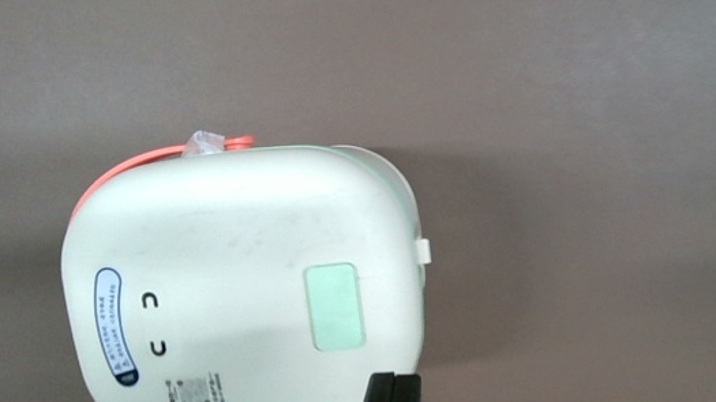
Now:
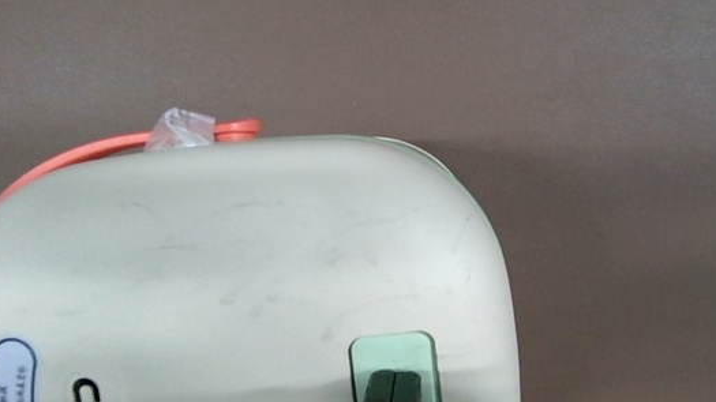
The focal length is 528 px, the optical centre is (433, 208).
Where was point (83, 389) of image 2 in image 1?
[148, 299]
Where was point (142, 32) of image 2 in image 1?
[172, 69]
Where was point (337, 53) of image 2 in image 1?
[316, 83]
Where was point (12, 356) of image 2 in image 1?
[107, 278]
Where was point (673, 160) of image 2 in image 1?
[573, 159]
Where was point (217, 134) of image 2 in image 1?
[226, 145]
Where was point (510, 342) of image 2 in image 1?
[404, 269]
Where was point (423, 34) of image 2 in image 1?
[380, 68]
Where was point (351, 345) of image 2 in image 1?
[306, 270]
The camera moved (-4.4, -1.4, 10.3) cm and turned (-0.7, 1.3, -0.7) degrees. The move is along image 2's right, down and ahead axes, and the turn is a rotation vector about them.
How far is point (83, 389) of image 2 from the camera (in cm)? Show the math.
Match in image 1: (148, 299)
Lens distortion: small
Without the rotation = (148, 299) rotated by (0.7, -1.3, 0.7) degrees = (132, 290)
Shift in y = 290 − 389 = -99 px
Pixels from centre = 290 − 208 = 82 px
Depth = (focal length × move down − pixels from centre × move ahead) / shift = (528 × (-1.4) − 82 × 10.3) / (-99) = (-739.2 − 844.6) / (-99) = -1583.8 / (-99) = 16.0 cm
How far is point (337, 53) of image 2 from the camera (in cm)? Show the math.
Match in image 1: (316, 83)
Lens distortion: small
Without the rotation = (316, 83) rotated by (0.7, -1.3, 0.7) degrees = (305, 74)
Shift in x = 305 − 337 = -32 px
Pixels from centre = 305 − 433 = -128 px
Depth = (focal length × move right − pixels from centre × move ahead) / shift = (528 × (-4.4) − (-128) × 10.3) / (-32) = (-2323.2 − (-1318.4)) / (-32) = -1004.8 / (-32) = 31.4 cm
